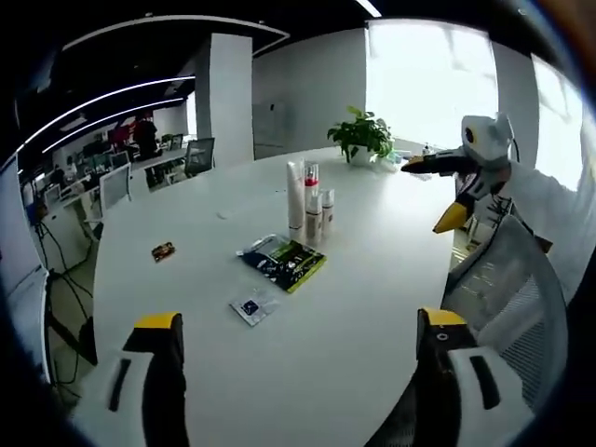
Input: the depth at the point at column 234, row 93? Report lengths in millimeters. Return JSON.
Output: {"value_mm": 2327}
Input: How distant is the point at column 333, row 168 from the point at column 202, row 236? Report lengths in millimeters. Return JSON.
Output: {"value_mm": 806}
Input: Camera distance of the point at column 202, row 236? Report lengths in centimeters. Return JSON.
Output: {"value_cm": 47.2}
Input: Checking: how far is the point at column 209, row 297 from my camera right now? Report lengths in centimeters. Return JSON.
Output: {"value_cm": 30.5}
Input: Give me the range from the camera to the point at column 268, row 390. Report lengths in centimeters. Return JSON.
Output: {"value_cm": 17.7}
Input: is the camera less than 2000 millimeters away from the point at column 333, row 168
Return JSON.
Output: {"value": true}
